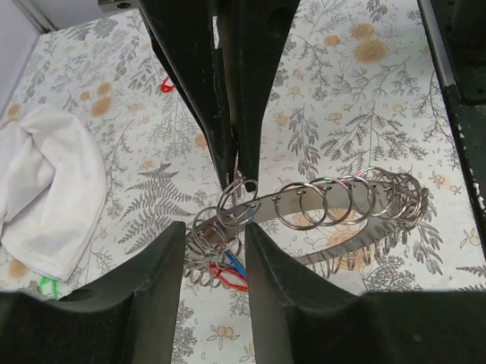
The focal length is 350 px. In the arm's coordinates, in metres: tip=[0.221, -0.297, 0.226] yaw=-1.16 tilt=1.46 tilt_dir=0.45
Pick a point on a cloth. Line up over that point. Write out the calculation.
Cloth: pixel (29, 192)
Spot straight below the gripper: (220, 237)
Offset right in the image ≈ -0.339 m
Offset up in the image ≈ 0.187 m
Image right, in the arm's axes = (cos(yaw), sin(yaw)) = (cos(-1.16), sin(-1.16)) = (0.399, -0.917)
Image up, in the arm's axes = (-sin(yaw), cos(yaw)) = (0.917, 0.399)
Move = offset right * image right + offset up * image up = -0.339 * (0.399, -0.917) + 0.187 * (0.917, 0.399) = (0.036, 0.385) m
Goal = tip + move = (0.221, -0.297) + (0.036, 0.385) = (0.257, 0.088) m
Distance to move = sqrt(0.036^2 + 0.385^2) = 0.387 m
Lined up to begin with (within 0.02 m)? 0.387 >= 0.02, so no
